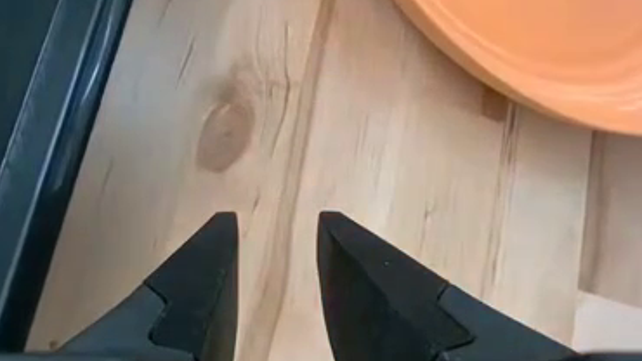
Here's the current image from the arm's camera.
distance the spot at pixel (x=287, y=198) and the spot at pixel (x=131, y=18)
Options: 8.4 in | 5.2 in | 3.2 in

3.2 in

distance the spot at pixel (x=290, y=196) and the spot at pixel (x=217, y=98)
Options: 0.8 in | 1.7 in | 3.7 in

1.7 in

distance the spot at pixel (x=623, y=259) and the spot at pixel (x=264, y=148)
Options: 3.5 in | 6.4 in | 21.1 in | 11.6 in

6.4 in

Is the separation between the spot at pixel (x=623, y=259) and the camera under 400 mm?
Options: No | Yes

Yes

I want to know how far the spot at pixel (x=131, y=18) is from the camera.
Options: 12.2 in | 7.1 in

7.1 in

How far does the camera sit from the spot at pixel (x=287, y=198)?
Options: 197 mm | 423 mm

197 mm

